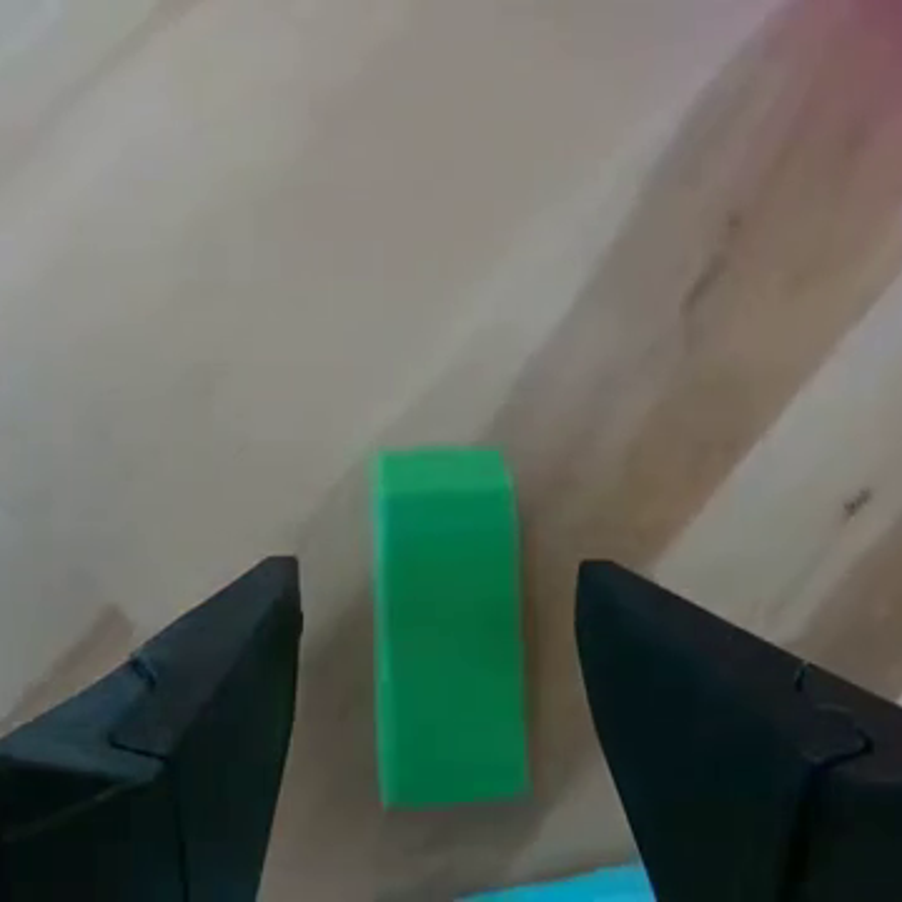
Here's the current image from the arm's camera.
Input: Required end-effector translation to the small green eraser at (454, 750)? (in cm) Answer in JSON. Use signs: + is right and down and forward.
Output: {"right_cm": 0.0, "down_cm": 2.2, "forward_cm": -0.4}
